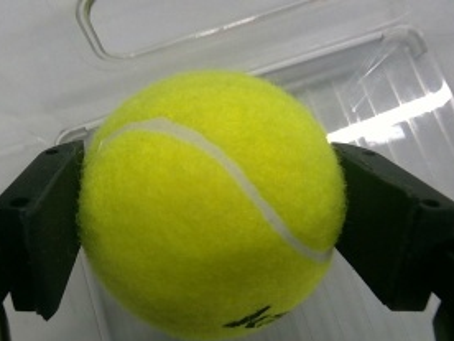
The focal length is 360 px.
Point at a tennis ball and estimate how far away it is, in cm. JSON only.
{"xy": [213, 198], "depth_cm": 7.6}
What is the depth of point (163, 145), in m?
0.08
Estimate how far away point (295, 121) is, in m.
0.08
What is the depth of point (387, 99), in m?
0.14
